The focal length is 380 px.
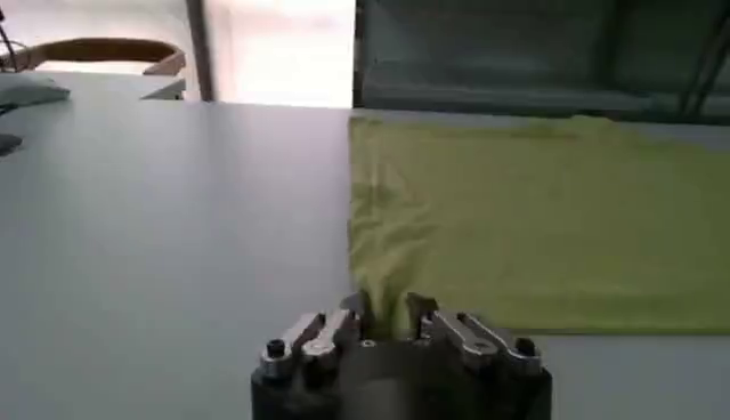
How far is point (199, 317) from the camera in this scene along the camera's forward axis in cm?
20.8

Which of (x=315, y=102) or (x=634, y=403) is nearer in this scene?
(x=634, y=403)

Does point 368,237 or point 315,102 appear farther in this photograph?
point 315,102

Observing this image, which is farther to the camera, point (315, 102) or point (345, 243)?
point (315, 102)

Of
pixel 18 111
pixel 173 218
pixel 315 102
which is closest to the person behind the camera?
pixel 173 218

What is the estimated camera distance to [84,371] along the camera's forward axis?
17.6 centimetres

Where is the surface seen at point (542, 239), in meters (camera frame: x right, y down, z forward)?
(0.136, 0.019, 0.290)

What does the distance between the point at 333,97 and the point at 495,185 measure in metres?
1.495

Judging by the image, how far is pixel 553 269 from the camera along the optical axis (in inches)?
10.09

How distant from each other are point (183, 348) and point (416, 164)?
28.1cm

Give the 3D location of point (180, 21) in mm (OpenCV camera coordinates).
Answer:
(-809, -844, 1628)

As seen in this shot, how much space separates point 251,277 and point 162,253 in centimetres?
6.8

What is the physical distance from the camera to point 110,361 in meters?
0.181

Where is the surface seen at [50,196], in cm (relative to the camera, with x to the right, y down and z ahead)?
(-26.2, -1.5, 31.0)

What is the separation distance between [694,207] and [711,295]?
144 mm

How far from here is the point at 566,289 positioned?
0.782 ft

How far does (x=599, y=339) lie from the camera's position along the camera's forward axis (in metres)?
0.208

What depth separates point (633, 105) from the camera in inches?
48.65

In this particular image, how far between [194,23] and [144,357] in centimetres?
179.8

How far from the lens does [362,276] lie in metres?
0.240

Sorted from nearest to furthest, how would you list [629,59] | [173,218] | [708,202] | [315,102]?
[173,218]
[708,202]
[629,59]
[315,102]

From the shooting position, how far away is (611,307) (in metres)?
0.226

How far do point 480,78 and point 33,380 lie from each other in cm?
120.4
